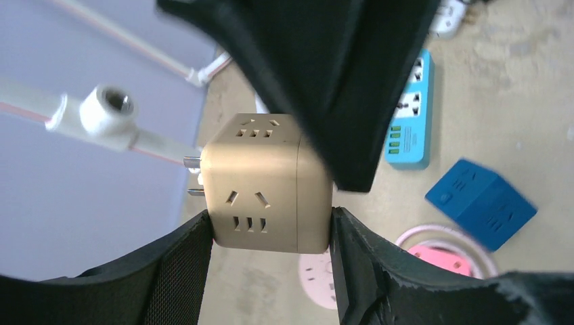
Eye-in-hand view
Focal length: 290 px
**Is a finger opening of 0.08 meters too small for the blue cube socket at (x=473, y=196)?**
No

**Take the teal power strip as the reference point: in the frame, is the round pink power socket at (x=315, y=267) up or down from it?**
Down

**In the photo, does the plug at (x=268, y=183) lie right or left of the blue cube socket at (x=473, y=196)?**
Left

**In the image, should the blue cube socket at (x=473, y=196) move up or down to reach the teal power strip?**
Up

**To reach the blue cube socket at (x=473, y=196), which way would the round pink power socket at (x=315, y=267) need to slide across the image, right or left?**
Right

